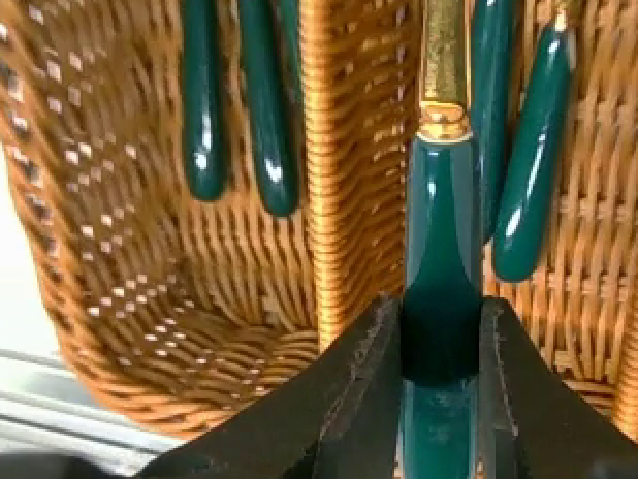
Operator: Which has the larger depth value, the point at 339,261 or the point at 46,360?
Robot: point at 46,360
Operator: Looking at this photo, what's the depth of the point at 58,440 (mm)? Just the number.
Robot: 418
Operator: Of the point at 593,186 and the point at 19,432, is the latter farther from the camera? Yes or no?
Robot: Yes.
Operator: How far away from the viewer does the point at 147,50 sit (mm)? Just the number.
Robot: 278
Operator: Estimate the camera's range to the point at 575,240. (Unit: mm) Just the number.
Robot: 246
